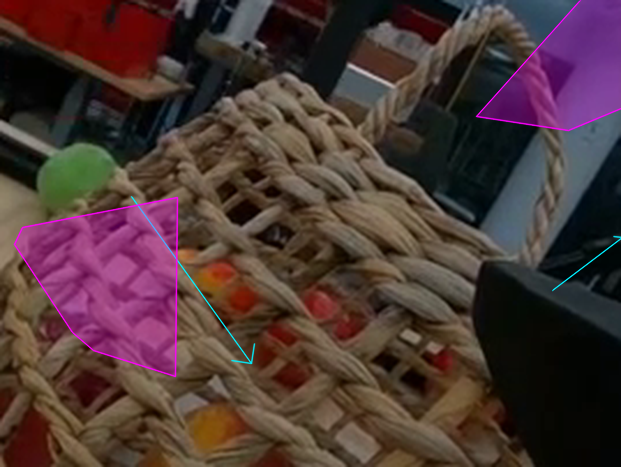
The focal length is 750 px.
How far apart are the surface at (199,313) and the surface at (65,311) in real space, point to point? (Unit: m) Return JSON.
{"estimate_m": 0.046}
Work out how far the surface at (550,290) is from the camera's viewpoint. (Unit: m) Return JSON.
{"estimate_m": 0.101}
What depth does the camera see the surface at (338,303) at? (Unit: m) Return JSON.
{"estimate_m": 0.190}
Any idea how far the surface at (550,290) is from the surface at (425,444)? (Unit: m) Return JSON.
{"estimate_m": 0.070}
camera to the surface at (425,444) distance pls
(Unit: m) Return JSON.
{"estimate_m": 0.162}
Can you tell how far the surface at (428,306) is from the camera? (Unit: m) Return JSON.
{"estimate_m": 0.179}
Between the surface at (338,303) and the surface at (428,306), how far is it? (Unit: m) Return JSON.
{"estimate_m": 0.022}
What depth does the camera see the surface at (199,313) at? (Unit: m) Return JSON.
{"estimate_m": 0.186}
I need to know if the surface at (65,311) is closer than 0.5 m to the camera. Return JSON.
{"estimate": true}
